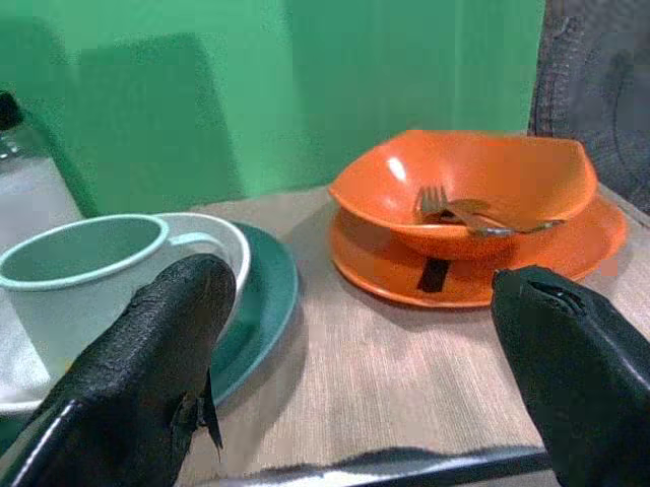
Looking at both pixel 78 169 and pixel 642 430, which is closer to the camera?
pixel 642 430

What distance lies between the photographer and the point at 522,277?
87mm

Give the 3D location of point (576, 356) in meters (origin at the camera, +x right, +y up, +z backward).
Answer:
(0.043, -0.019, -0.069)

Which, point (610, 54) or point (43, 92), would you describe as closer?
point (43, 92)

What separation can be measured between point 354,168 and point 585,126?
0.456 metres

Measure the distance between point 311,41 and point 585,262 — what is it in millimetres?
318

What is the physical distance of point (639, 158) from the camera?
622 mm

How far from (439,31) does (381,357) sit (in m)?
0.334

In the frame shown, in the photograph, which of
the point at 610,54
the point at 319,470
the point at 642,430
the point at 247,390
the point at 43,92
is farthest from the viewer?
the point at 610,54

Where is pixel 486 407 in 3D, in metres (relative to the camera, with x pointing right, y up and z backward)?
(0.089, -0.090, -0.224)

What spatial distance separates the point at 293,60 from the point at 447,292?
0.284 metres

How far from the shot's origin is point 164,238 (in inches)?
9.23

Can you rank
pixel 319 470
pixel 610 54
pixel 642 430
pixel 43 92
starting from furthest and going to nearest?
pixel 610 54
pixel 43 92
pixel 319 470
pixel 642 430

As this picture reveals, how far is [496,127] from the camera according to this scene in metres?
0.466

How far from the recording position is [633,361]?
0.200ft

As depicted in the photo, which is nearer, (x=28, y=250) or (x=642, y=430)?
(x=642, y=430)

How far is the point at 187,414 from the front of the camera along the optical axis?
75mm

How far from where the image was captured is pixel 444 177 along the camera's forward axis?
1.270 ft

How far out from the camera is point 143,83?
0.420m

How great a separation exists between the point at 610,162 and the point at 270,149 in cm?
54.4

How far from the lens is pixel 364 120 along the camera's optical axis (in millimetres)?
450

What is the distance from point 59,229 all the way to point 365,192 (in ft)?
0.762

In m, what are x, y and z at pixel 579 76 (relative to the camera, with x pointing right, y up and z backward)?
(0.376, 0.246, -0.599)
